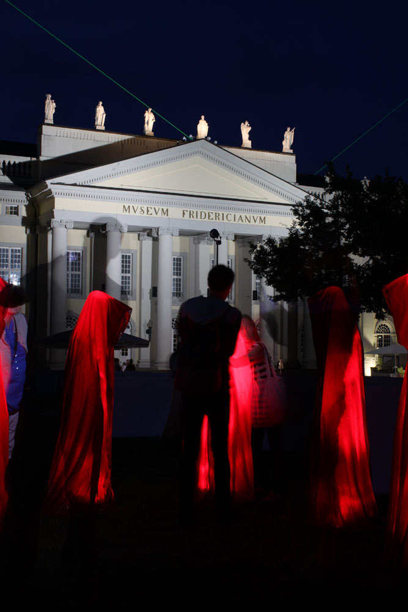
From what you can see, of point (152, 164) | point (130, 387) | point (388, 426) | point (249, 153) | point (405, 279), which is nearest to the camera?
point (405, 279)

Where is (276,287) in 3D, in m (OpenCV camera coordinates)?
(3.62, -0.90, 35.00)

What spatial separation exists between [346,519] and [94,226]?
36.5 meters

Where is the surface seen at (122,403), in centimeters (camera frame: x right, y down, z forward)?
(-177, 209, 1516)

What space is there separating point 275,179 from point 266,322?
8.64 m

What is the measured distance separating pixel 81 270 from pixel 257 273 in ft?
40.1

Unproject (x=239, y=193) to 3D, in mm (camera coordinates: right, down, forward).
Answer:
(2163, -6881, 42906)

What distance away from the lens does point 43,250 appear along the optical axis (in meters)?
41.4

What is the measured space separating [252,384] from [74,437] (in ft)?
6.93

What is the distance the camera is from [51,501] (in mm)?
6969

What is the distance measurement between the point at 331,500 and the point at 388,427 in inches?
108

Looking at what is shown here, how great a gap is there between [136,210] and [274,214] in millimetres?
8810

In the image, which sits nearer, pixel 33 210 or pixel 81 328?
pixel 81 328

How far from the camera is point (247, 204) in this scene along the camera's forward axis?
42719 mm

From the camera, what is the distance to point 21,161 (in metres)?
43.0

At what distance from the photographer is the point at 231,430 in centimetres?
775

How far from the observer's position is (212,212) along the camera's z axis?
4253cm

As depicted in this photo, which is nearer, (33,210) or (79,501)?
(79,501)

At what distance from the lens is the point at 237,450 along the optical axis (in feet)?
25.3

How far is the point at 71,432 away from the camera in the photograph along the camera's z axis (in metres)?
6.70

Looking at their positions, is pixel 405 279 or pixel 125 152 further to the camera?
pixel 125 152

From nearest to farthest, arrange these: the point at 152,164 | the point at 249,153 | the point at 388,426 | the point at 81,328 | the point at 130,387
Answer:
1. the point at 81,328
2. the point at 388,426
3. the point at 130,387
4. the point at 152,164
5. the point at 249,153

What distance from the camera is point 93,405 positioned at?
6551 millimetres
